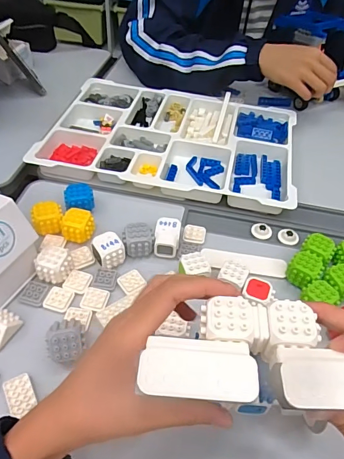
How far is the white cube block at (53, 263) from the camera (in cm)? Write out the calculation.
Endpoints: (34, 265), (72, 265)
Real size ≈ 4.3 cm
Size in the image = 72 − 34 = 38 px
Focal length ≈ 400 px
Depth = focal length × real size ÷ size in the image = 400 × 4.3 ÷ 38 = 45.3 cm
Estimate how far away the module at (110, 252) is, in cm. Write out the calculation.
Endpoints: (102, 233), (116, 267)
Real size ≈ 4.3 cm
Size in the image = √((116 − 102)² + (267 − 233)²) = 37 px
Depth = focal length × real size ÷ size in the image = 400 × 4.3 ÷ 37 = 46.5 cm
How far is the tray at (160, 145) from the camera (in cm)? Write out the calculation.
Endpoints: (27, 150), (297, 195)
Real size ≈ 43.5 cm
Size in the image = √((297 − 27)² + (195 − 150)²) = 274 px
Depth = focal length × real size ÷ size in the image = 400 × 43.5 ÷ 274 = 63.5 cm
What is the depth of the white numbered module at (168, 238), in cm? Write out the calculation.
Endpoints: (169, 217), (164, 258)
Real size ≈ 5.0 cm
Size in the image = √((169 − 164)² + (258 − 217)²) = 41 px
Depth = focal length × real size ÷ size in the image = 400 × 5.0 ÷ 41 = 48.8 cm
